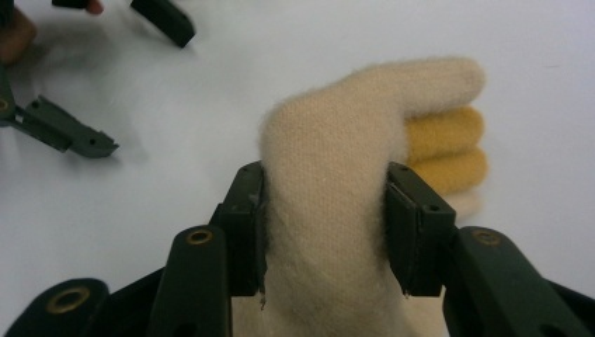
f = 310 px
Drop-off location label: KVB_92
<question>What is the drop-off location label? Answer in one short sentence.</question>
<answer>The drop-off location label is KVB_92.</answer>
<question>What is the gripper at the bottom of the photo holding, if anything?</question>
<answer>A knitted glove</answer>
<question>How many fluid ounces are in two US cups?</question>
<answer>16 fluid ounces</answer>
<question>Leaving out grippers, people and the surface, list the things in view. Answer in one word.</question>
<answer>Glove</answer>
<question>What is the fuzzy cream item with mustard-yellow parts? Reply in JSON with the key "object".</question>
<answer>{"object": "knitted glove"}</answer>
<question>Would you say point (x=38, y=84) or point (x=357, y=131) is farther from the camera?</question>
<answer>point (x=38, y=84)</answer>
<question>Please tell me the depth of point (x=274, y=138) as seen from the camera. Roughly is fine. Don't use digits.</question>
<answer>ten centimetres</answer>
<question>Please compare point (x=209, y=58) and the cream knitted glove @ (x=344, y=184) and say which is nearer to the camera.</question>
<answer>the cream knitted glove @ (x=344, y=184)</answer>
